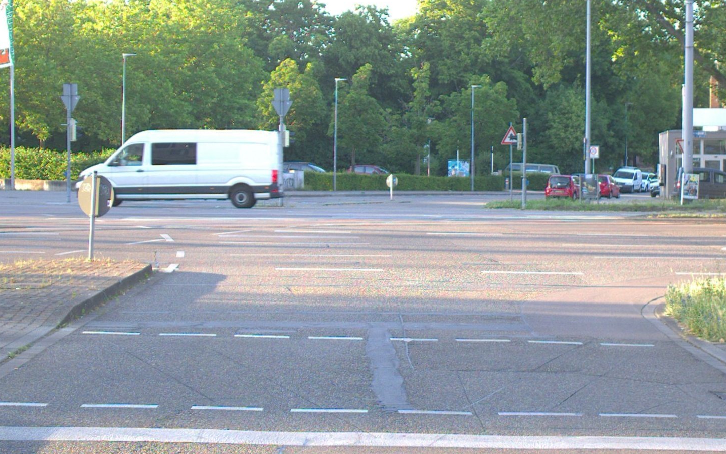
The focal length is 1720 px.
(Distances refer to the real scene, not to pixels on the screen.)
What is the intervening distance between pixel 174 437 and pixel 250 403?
1.64 m

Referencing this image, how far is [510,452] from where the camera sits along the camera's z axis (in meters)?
9.88

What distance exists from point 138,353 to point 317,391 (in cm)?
249

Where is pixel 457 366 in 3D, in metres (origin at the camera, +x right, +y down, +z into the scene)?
(0.78, 1.15, 14.22)

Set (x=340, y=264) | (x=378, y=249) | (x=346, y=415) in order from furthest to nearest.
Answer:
(x=378, y=249), (x=340, y=264), (x=346, y=415)

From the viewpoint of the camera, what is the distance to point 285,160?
56146 millimetres

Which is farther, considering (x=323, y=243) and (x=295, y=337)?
(x=323, y=243)

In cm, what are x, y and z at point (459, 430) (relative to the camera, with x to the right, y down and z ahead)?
(61, 127, 1086)

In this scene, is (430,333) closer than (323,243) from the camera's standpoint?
Yes

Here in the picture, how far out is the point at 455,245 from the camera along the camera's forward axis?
31252 mm

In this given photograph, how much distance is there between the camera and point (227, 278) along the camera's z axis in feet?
76.6

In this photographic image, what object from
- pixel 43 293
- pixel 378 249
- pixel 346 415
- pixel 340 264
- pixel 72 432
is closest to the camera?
pixel 72 432

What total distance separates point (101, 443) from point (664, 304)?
11.8 m

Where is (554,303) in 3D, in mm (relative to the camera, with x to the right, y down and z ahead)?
(2284, 910, 20511)

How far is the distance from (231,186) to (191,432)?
151 feet

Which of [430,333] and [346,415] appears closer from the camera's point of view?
[346,415]

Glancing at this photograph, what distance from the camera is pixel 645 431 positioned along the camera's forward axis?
427 inches

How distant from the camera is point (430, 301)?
66.5 ft

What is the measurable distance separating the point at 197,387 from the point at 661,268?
1523cm

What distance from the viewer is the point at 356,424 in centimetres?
1095

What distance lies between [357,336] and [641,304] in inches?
213

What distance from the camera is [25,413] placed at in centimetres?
1111

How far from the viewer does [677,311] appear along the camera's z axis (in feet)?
64.5
